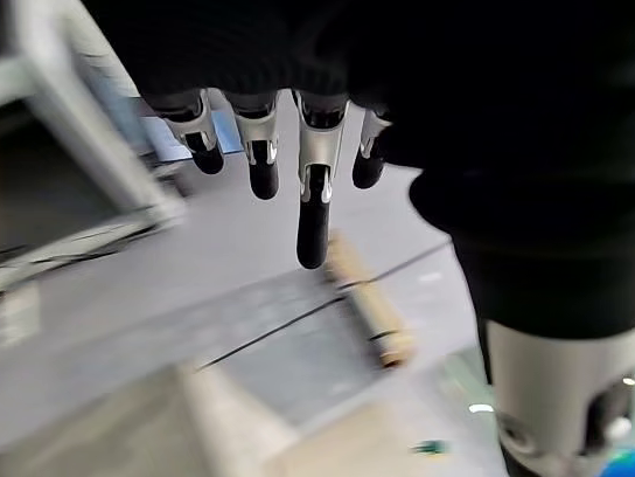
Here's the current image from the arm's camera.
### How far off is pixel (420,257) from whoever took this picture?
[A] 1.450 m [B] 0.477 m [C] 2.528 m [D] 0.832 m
[D]

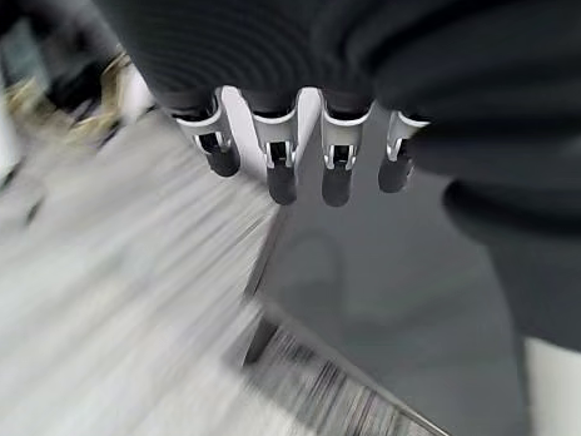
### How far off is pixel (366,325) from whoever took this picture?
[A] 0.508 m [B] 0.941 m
[A]

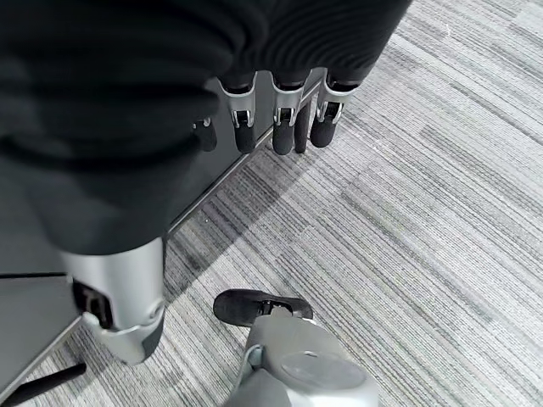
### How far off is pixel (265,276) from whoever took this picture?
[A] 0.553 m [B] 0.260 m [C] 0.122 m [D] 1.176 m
[A]

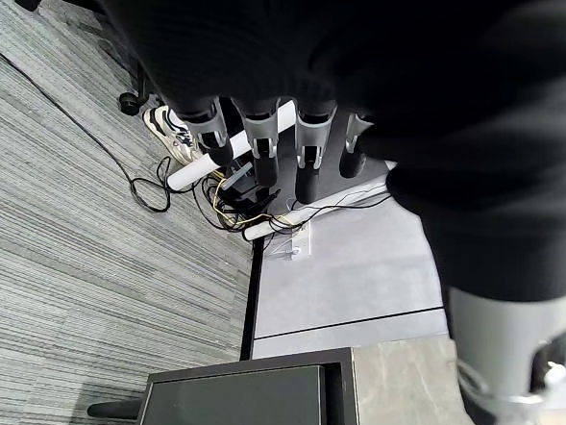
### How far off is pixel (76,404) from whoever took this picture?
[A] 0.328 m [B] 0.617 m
[B]

